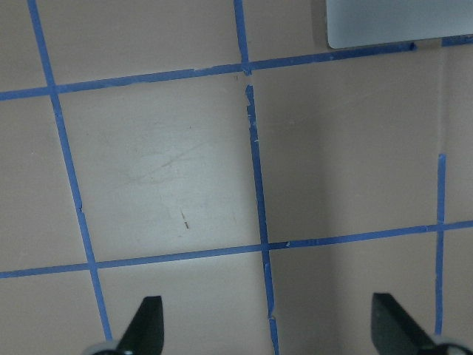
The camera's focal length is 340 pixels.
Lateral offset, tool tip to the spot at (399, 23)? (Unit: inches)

6.8 to the right

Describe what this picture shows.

A pale, scuffed surface is divided into a grid by blue lines, with part of a flat grey object at the top right and two dark gripper fingertips at the bottom edge.

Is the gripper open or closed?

The gripper is open, with its fingers spread apart.

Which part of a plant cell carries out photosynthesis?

The chloroplast carries out photosynthesis.

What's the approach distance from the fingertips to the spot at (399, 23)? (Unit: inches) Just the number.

10.5

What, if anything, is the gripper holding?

The gripper isn't holding anything.

